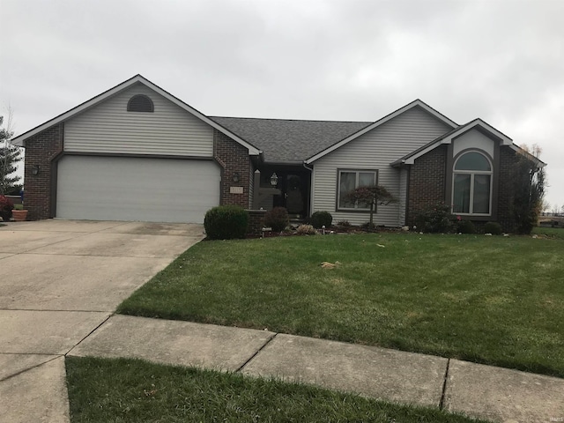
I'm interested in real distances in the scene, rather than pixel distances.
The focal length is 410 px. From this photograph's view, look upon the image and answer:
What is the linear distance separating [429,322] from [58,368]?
3.80m

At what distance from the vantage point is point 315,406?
289 cm

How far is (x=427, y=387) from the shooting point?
3240 mm

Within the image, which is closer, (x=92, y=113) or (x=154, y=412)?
(x=154, y=412)

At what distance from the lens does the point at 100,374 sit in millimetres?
3328

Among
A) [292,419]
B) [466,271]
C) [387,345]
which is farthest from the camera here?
[466,271]

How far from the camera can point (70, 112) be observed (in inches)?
599

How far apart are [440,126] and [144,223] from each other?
12.4 metres

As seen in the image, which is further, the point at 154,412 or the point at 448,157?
the point at 448,157

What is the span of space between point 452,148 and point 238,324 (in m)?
12.7

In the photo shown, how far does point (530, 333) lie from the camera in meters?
4.36

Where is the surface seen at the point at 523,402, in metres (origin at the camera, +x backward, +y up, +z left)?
(-3.04, -1.42, -1.81)

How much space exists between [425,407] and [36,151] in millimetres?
16445

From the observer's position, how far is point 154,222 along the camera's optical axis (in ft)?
50.4

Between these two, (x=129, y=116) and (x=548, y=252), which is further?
(x=129, y=116)

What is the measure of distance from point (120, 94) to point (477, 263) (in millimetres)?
13638

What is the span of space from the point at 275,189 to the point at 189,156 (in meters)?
5.47

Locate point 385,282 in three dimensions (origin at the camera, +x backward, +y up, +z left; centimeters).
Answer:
(-646, -113, -164)

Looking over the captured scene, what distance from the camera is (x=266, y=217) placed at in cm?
1311

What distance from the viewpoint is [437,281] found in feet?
21.6

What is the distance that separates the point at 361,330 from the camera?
4.40 m

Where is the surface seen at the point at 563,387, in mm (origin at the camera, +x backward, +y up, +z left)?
(-3287, -1420, -2273)

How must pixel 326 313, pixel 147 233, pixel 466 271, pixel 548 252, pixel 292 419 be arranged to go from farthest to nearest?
pixel 147 233 > pixel 548 252 > pixel 466 271 > pixel 326 313 > pixel 292 419
